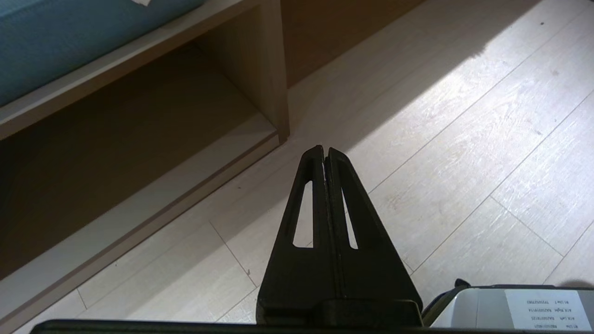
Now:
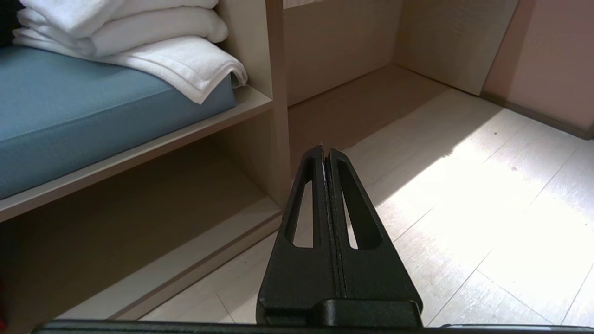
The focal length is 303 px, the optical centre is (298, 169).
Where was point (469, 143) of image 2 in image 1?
[507, 38]
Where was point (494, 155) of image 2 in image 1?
[535, 55]
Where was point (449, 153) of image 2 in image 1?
[480, 52]
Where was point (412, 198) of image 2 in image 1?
[429, 111]
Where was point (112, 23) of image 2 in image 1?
out of view
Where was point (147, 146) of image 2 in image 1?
[82, 74]
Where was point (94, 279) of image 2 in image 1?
[76, 212]
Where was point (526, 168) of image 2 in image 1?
[570, 71]
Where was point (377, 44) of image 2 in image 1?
out of view
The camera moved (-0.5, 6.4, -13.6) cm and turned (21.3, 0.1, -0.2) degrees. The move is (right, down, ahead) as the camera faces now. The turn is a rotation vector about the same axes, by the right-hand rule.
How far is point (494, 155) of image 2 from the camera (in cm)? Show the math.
In image 1: (535, 55)
Lens distortion: small
Corrected for the turn = (535, 55) rotated by (-21.3, -0.1, 0.2) degrees = (519, 173)
Parallax in x = 519 - 494 = 25 px
Pixels from centre = 519 - 298 = 221 px
Depth = (focal length * move right - pixels from centre * move ahead) / parallax = (303 * (-0.5) - 221 * (-13.6)) / 25 = (-151.5 - (-3005.6)) / 25 = 2854.1 / 25 = 114.2 cm
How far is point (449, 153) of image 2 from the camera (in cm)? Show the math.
In image 1: (480, 52)
Lens distortion: small
Corrected for the turn = (480, 52) rotated by (-21.3, -0.1, 0.2) degrees = (467, 171)
Parallax in x = 467 - 449 = 18 px
Pixels from centre = 467 - 298 = 169 px
Depth = (focal length * move right - pixels from centre * move ahead) / parallax = (303 * (-0.5) - 169 * (-13.6)) / 18 = (-151.5 - (-2298.4)) / 18 = 2146.9 / 18 = 119.3 cm
